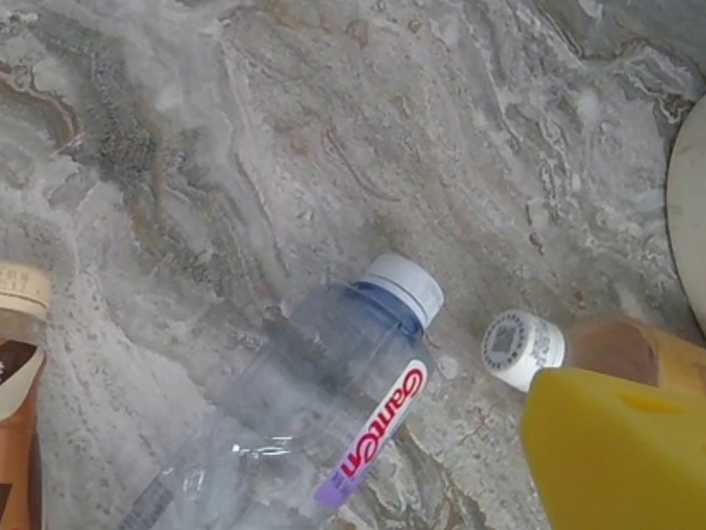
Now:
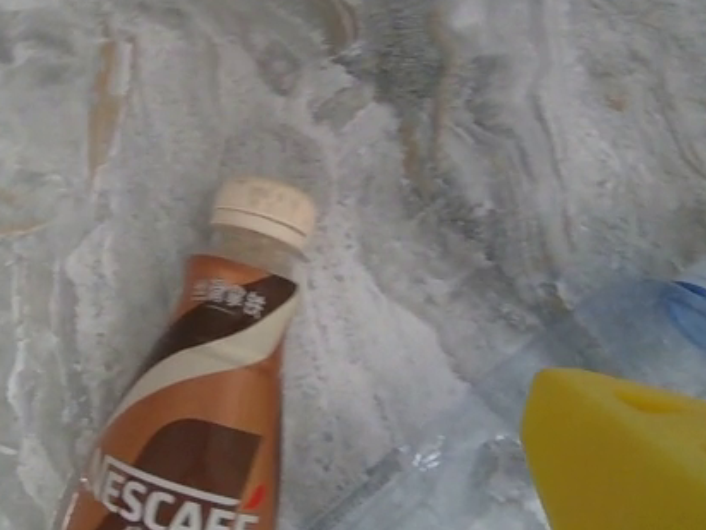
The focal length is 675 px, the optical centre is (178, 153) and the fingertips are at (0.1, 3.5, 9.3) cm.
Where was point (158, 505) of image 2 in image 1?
out of view
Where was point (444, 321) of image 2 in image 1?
[190, 356]
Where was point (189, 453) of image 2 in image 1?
out of view
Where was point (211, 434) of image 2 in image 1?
out of view
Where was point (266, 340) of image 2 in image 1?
[11, 399]
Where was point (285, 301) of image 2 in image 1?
[26, 362]
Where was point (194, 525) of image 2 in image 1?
out of view
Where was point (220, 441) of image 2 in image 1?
out of view
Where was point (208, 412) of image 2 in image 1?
out of view
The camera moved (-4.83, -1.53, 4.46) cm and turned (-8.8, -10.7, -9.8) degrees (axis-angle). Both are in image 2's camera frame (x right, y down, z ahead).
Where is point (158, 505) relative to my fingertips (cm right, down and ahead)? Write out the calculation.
Match in image 1: out of view, so can't triangulate
Estimated depth ≈ 17.3 cm
Right of the camera = (x − centre x) × depth ÷ focal length = (158 − 178) × 17.3 ÷ 675 = -0.5 cm
Down from the camera = (y − centre y) × depth ÷ focal length = (505 − 153) × 17.3 ÷ 675 = 9.0 cm
Offset = (right, down, depth) − fingertips = (-0.5, 9.0, 17.3) − (0.1, 3.5, 9.3) = (-0.6, 5.5, 8.0) cm
Between the fingers? no
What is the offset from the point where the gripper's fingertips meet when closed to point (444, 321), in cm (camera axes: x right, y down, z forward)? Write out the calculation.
Match in image 1: (190, 356)
Lens distortion: small
With the camera's turn undone = (190, 356) rotated by (8.8, 10.7, 9.8) degrees = (289, 259)
Parallax in x = 289 − 444 = -155 px
Pixels from centre = 289 − 178 = 111 px
Depth = (focal length × move right − pixels from centre × move ahead) ÷ parallax = (675 × (-4.83) − 111 × 4.46) ÷ (-155) = (-3260.25 − 495.06) ÷ (-155) = -3755.31 ÷ (-155) = 24.2 cm
Right of the camera = (x − centre x) × depth ÷ focal length = (444 − 178) × 24.2 ÷ 675 = 9.5 cm
Down from the camera = (y − centre y) × depth ÷ focal length = (321 − 153) × 24.2 ÷ 675 = 6.0 cm
Offset = (right, down, depth) − fingertips = (9.5, 6.0, 24.2) − (0.1, 3.5, 9.3) = (9.4, 2.5, 14.9) cm
Between the fingers? no
